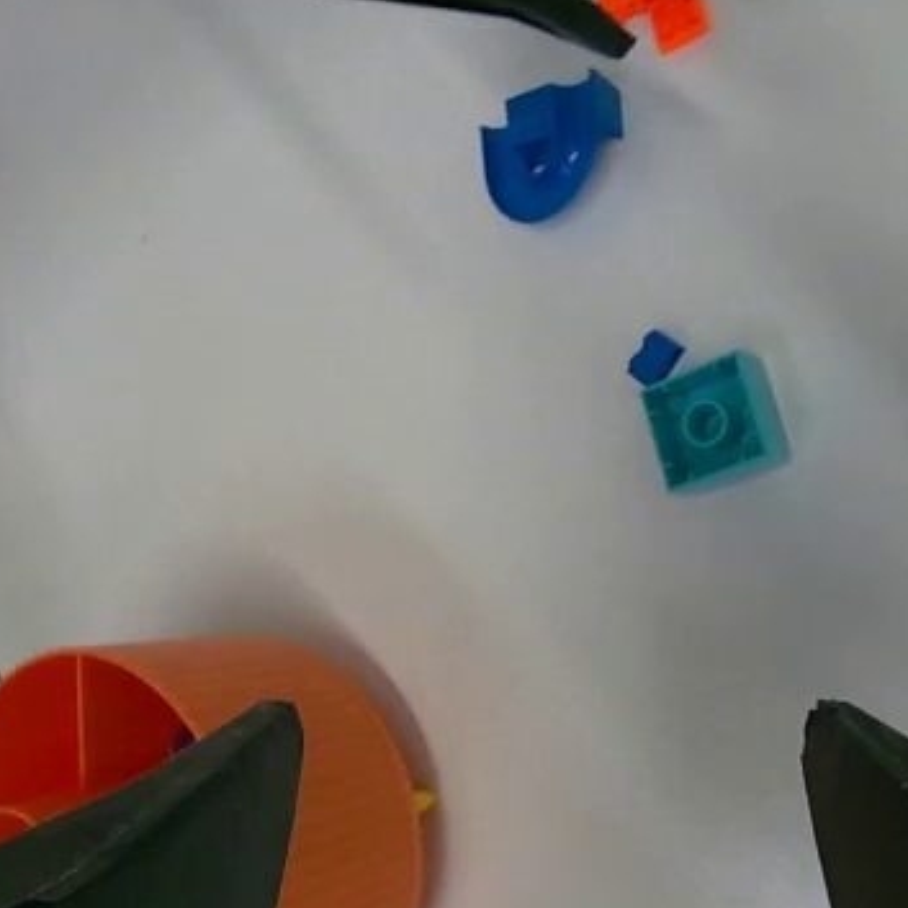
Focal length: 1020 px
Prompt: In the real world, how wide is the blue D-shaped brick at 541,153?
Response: About 5.0 cm

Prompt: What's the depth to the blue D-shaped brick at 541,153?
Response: About 31.9 cm

